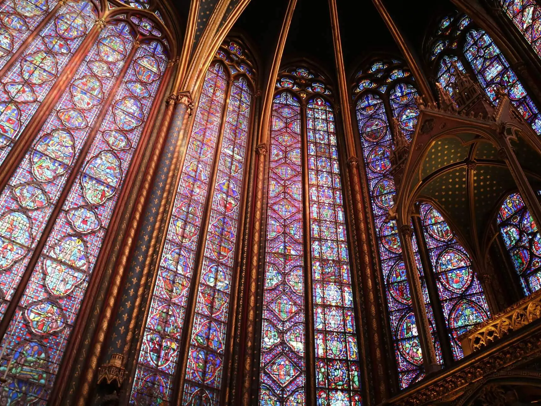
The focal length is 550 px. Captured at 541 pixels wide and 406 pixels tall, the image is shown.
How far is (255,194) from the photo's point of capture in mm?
12032

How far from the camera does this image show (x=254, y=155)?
12947mm

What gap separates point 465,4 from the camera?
41.3 feet

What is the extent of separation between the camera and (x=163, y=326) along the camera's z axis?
9091 millimetres

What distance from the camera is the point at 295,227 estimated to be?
12.0 m

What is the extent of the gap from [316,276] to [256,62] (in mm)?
6989

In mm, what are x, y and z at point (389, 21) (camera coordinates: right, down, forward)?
(3111, -4740, 14215)

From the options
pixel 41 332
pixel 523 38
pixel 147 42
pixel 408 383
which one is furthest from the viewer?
pixel 147 42

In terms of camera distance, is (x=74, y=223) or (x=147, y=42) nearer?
(x=74, y=223)

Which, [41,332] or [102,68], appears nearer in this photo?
[41,332]

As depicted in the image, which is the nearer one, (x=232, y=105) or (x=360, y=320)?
(x=360, y=320)

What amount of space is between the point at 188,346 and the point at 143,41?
780cm

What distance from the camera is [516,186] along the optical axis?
30.4 ft

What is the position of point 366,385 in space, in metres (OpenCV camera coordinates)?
(1.66, 3.17, 9.42)

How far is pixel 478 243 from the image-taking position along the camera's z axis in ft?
31.2

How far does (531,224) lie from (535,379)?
417 centimetres

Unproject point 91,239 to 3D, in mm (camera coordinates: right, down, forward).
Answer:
(-3051, 629, 9358)

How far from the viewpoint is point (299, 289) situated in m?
10.9

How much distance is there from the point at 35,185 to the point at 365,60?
10.1m

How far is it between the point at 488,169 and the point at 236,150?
19.1 ft

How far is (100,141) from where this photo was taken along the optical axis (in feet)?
35.1

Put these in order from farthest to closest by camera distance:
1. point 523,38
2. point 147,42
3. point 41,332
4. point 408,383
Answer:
point 147,42
point 523,38
point 408,383
point 41,332

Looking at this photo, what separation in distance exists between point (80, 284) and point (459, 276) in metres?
6.83
